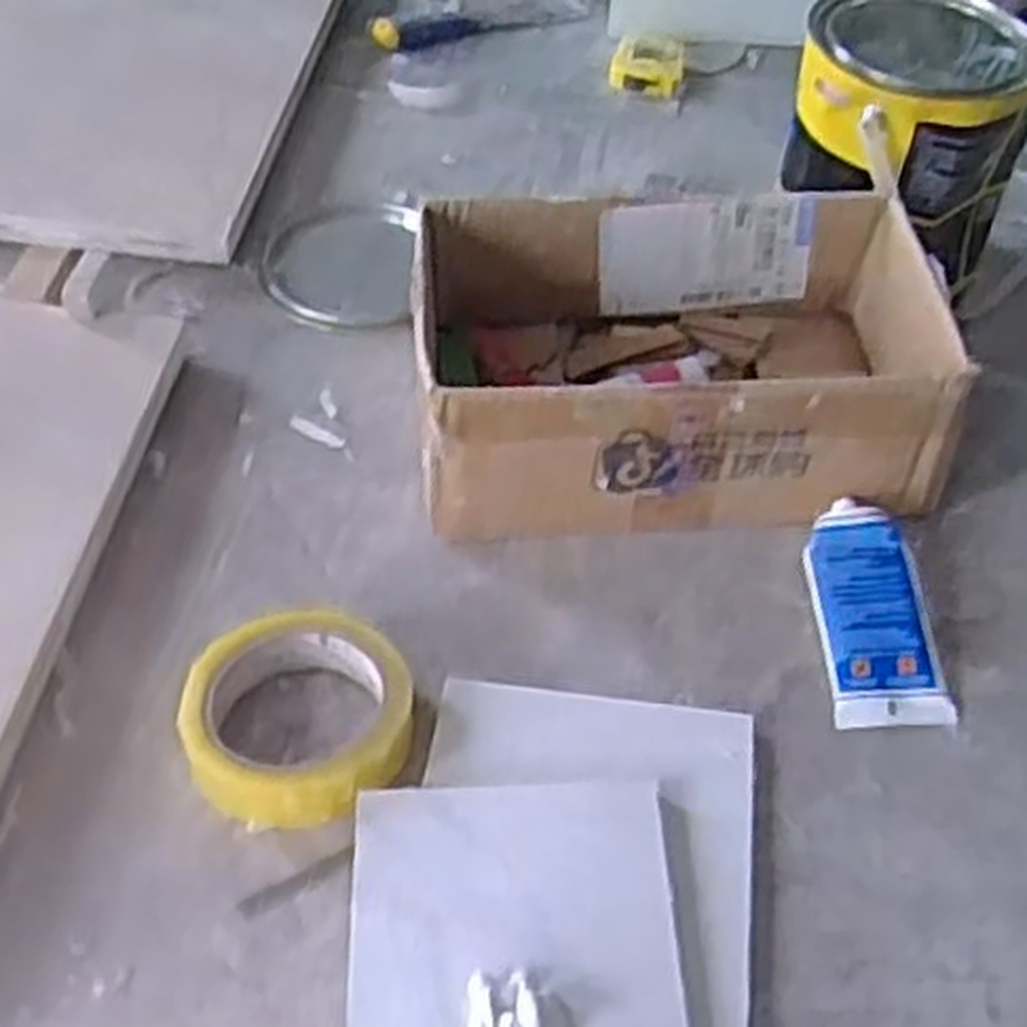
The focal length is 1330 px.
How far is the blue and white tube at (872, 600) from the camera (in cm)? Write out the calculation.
Edge pixels: (851, 499), (897, 727)
Real size ≈ 12.0 cm
Apparent size = sqrt((897 - 851)^2 + (727 - 499)^2) = 233 px
Depth = focal length * real size / apparent size = 1330 * 12.0 / 233 = 68.5 cm
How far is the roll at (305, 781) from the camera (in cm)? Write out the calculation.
Edge pixels: (175, 719), (413, 719)
Real size ≈ 10.9 cm
Apparent size = 413 - 175 = 238 px
Depth = focal length * real size / apparent size = 1330 * 10.9 / 238 = 60.9 cm
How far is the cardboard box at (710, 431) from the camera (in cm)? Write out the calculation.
Edge pixels: (417, 371), (974, 363)
Real size ≈ 31.6 cm
Apparent size = sqrt((974 - 417)^2 + (371 - 363)^2) = 557 px
Depth = focal length * real size / apparent size = 1330 * 31.6 / 557 = 75.5 cm
